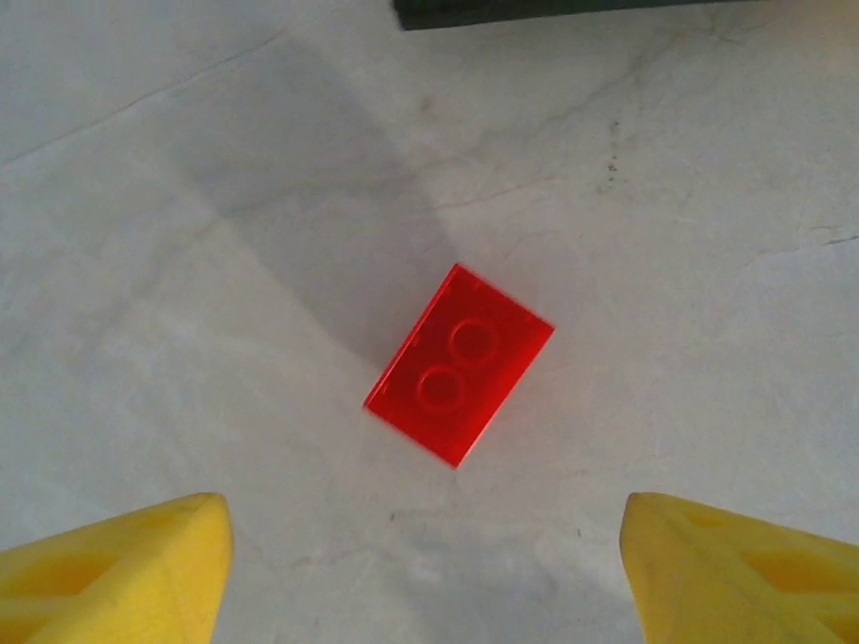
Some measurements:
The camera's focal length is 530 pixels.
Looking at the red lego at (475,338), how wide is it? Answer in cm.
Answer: 3
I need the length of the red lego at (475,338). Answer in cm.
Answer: 5
